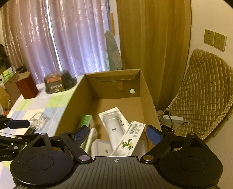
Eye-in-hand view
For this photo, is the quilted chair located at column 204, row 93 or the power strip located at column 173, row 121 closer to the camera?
the quilted chair
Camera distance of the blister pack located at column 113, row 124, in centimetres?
approx. 30 centimetres
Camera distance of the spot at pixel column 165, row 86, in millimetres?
approx. 787 millimetres
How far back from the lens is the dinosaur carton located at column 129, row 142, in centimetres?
approx. 23 centimetres
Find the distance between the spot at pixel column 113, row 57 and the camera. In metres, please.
approx. 0.45 metres
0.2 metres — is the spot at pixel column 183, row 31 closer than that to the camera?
no
